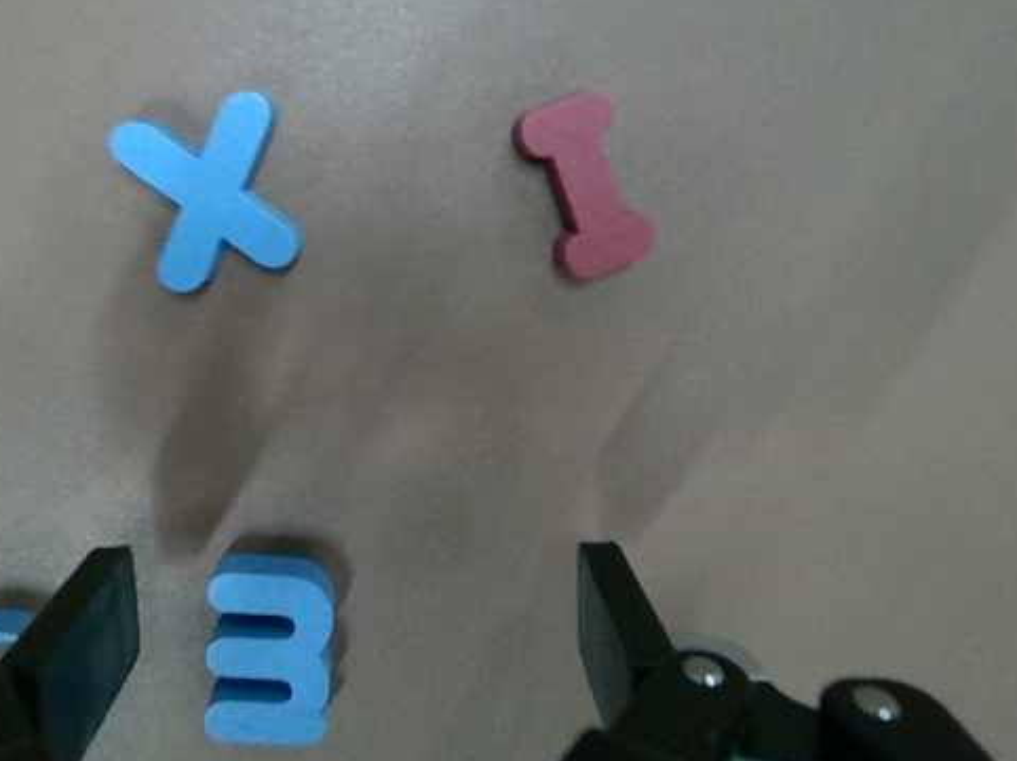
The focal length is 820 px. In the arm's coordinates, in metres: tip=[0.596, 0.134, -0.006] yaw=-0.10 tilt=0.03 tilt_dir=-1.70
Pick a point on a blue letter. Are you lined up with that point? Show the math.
Blue letter: pixel (271, 648)
Going straight down, the gripper lands at: (358, 561)
Error right in the image ≈ -0.017 m
Error up in the image ≈ -0.014 m
Image right, in the arm's axes = (cos(yaw), sin(yaw)) = (cos(-0.10), sin(-0.10)) = (0.995, -0.100)
Image up, in the arm's axes = (-sin(yaw), cos(yaw)) = (0.100, 0.995)
Move = error right * image right + error up * image up = -0.017 * (0.995, -0.100) + (-0.014) * (0.100, 0.995) = (-0.018, -0.012) m
New position = tip + move = (0.596, 0.134) + (-0.018, -0.012) = (0.578, 0.122) m
Distance to move = sqrt((-0.018)^2 + (-0.012)^2) = 0.022 m
Lined up (within 0.02 m)? 0.022 >= 0.02, so no
